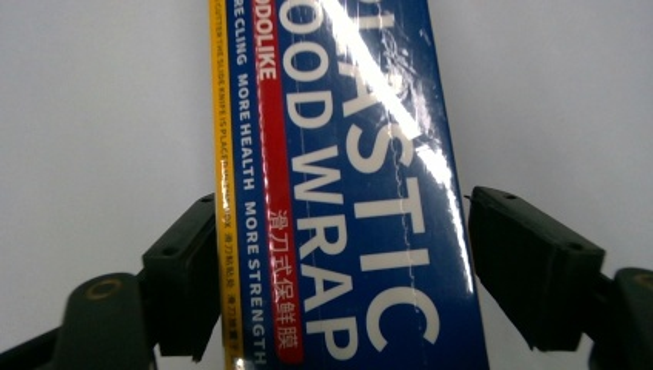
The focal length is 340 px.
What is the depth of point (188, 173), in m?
0.136
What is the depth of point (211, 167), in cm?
13.6
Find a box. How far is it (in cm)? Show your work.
Location: (347, 287)
Opposite edges: (217, 188), (456, 180)
Apparent size = √((456 − 217)² + (188 − 180)²) = 239 px
Real size ≈ 4.6 cm
Distance = focal length × real size ÷ apparent size = 340 × 4.6 ÷ 239 = 6.5 cm
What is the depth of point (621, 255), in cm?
12.5
